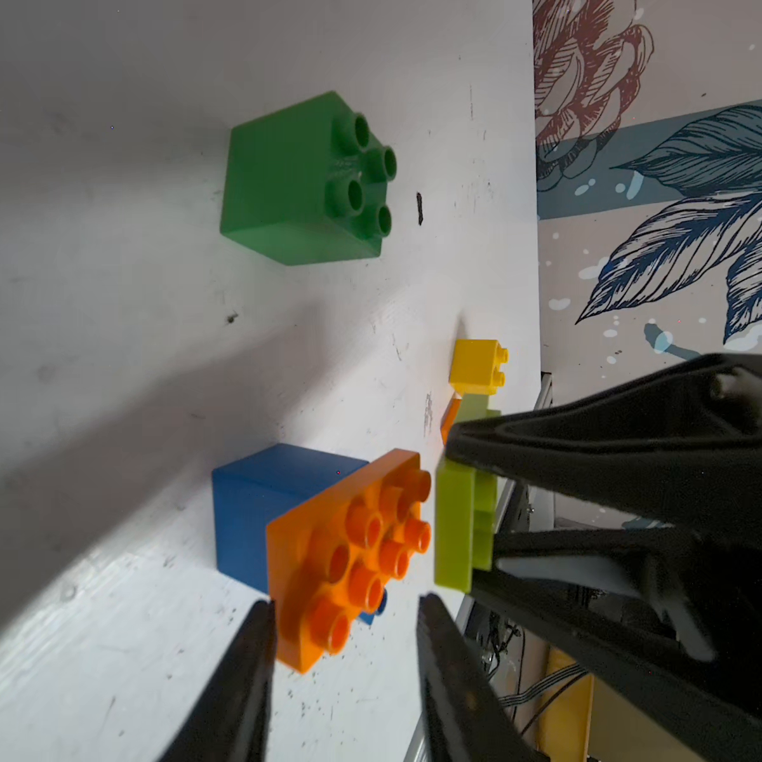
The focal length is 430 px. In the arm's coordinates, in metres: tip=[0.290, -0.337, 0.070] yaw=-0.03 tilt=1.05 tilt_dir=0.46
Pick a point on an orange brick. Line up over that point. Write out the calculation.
Orange brick: pixel (343, 560)
Spot straight below the gripper: (321, 605)
Gap right in the picture ≈ 0.009 m
Gap up in the picture ≈ 0.006 m
Picture right, in the arm's axes = (cos(yaw), sin(yaw)) = (cos(-0.03), sin(-0.03)) = (1.000, -0.030)
Picture up, in the arm's axes = (-sin(yaw), cos(yaw)) = (0.030, 1.000)
Move = gap right * picture right + gap up * picture up = 0.009 * (1.000, -0.030) + 0.006 * (0.030, 1.000) = (0.009, 0.006) m
New position = tip + move = (0.290, -0.337) + (0.009, 0.006) = (0.299, -0.331) m
Distance to move = sqrt(0.009^2 + 0.006^2) = 0.011 m
Lined up before the move (within 0.02 m)? 0.011 < 0.02, so yes
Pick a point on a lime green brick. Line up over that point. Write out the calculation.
Lime green brick: pixel (451, 540)
Spot straight below the gripper: (321, 605)
Gap right in the picture ≈ 0.025 m
Gap up in the picture ≈ 0.011 m
Picture right, in the arm's axes = (cos(yaw), sin(yaw)) = (cos(-0.03), sin(-0.03)) = (1.000, -0.030)
Picture up, in the arm's axes = (-sin(yaw), cos(yaw)) = (0.030, 1.000)
Move = gap right * picture right + gap up * picture up = 0.025 * (1.000, -0.030) + 0.011 * (0.030, 1.000) = (0.025, 0.010) m
New position = tip + move = (0.290, -0.337) + (0.025, 0.010) = (0.315, -0.327) m
Distance to move = sqrt(0.025^2 + 0.010^2) = 0.027 m
Lined up before the move (within 0.02 m)? 0.027 >= 0.02, so no
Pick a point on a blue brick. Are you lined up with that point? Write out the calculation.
Blue brick: pixel (264, 508)
Spot straight below the gripper: (321, 605)
Gap right in the picture ≈ 0.011 m (measured parallel to the ground, though from here the point appears left of the landing spot)
Gap up in the picture ≈ 0.012 m
Picture right, in the arm's axes = (cos(yaw), sin(yaw)) = (cos(-0.03), sin(-0.03)) = (1.000, -0.030)
Picture up, in the arm's axes = (-sin(yaw), cos(yaw)) = (0.030, 1.000)
Move = gap right * picture right + gap up * picture up = 0.011 * (1.000, -0.030) + 0.012 * (0.030, 1.000) = (0.011, 0.012) m
New position = tip + move = (0.290, -0.337) + (0.011, 0.012) = (0.301, -0.325) m
Distance to move = sqrt(0.011^2 + 0.012^2) = 0.016 m
Lined up (within 0.02 m)? 0.016 < 0.02, so yes
